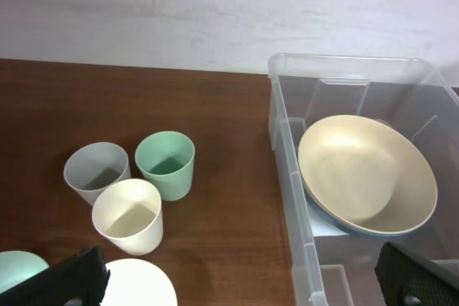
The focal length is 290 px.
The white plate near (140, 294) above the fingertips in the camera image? no
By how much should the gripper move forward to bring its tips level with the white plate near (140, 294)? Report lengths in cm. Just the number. 15.6
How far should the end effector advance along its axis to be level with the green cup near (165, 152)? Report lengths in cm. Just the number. 31.0
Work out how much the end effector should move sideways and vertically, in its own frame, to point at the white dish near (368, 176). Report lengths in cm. right by 20.4 and down by 16.1
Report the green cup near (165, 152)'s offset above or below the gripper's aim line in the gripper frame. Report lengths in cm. down by 10.4
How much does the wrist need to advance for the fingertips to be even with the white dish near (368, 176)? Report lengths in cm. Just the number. 33.8
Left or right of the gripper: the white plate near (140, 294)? left
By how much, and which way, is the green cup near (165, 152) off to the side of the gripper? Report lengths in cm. left by 11.6
